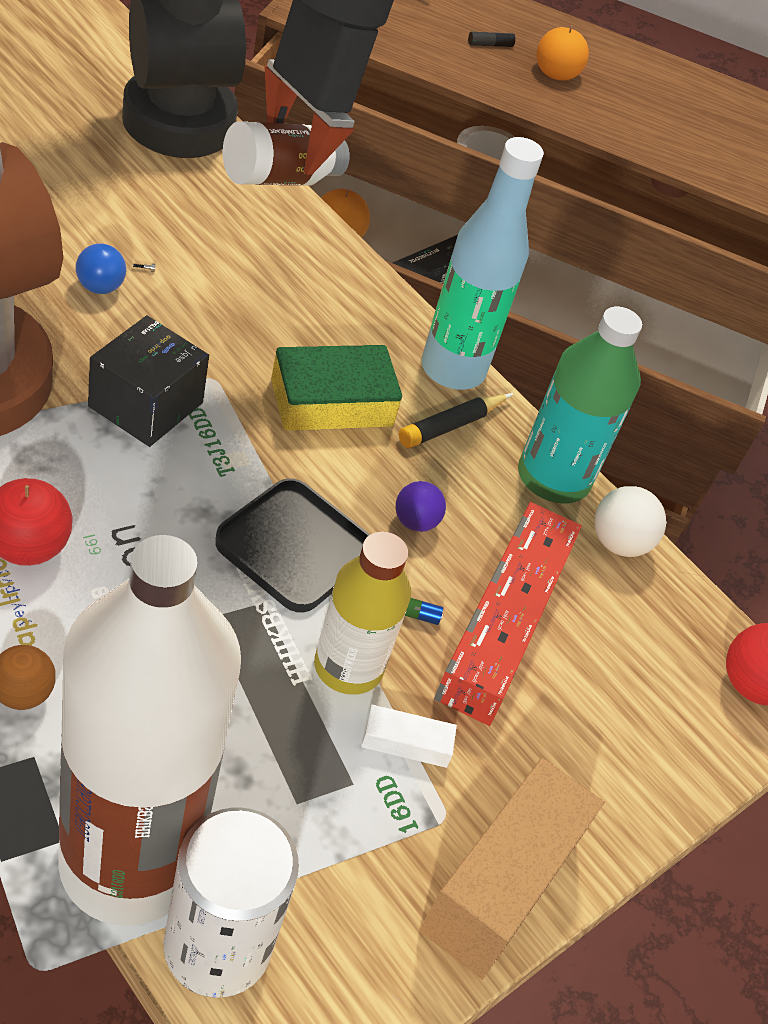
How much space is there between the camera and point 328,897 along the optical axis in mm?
862

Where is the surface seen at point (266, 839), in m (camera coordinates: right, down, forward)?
(-0.065, 0.181, 0.745)

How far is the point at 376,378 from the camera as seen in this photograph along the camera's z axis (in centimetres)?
111.8

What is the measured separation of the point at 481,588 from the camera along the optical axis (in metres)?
1.05

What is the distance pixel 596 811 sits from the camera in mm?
867

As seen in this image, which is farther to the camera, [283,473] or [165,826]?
[283,473]

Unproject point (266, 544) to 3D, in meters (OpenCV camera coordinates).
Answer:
(-0.089, 0.025, 1.028)

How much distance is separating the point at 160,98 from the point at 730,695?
764 mm

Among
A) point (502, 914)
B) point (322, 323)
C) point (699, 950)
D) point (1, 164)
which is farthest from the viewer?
point (699, 950)

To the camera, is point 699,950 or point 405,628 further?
point 699,950

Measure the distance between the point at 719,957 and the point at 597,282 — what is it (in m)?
0.96

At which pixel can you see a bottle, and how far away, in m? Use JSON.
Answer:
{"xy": [364, 616], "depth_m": 0.889}

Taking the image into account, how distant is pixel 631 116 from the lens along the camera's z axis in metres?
1.87

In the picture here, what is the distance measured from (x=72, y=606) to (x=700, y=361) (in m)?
1.21

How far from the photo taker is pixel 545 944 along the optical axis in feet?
2.85

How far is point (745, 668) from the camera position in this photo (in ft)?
3.27

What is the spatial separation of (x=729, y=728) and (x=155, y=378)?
1.670 feet

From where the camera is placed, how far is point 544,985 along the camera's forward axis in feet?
5.52
